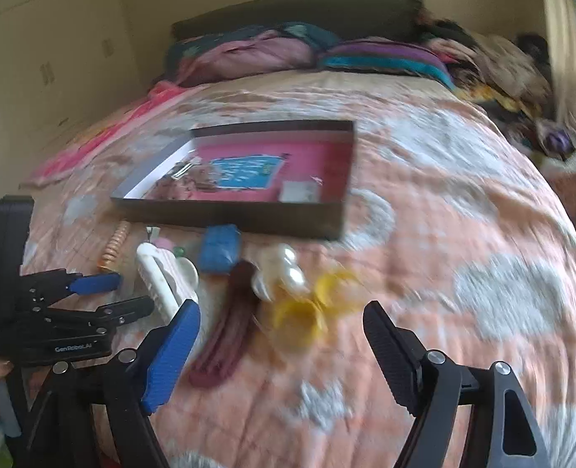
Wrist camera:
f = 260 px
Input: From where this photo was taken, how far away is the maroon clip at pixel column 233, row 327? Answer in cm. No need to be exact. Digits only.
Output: 18
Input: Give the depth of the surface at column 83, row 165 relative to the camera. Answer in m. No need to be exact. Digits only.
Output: 0.55
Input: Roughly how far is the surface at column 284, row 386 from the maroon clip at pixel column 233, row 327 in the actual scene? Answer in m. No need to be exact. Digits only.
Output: 0.06
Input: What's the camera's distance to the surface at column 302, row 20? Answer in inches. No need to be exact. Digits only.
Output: 57
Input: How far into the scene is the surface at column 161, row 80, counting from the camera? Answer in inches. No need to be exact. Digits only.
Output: 49
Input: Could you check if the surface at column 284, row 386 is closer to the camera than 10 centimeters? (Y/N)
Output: N
